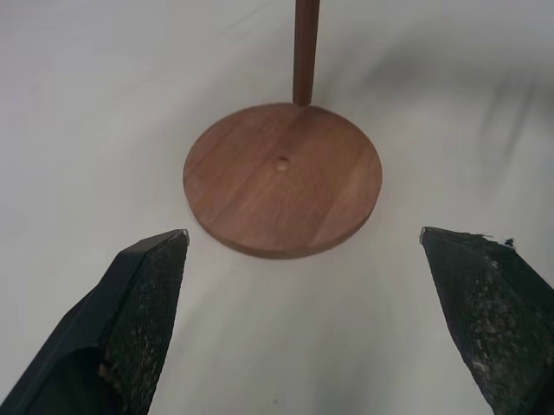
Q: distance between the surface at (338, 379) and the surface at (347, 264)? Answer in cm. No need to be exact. About 6 centimetres apart.
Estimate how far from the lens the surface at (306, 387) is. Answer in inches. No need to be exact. About 6 inches from the camera.
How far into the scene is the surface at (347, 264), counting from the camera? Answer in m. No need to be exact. The depth is 0.20 metres.
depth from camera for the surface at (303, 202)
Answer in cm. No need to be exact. It's 21 centimetres away.
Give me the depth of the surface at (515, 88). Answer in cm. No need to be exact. Close to 30 centimetres.
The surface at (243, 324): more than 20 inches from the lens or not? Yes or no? no
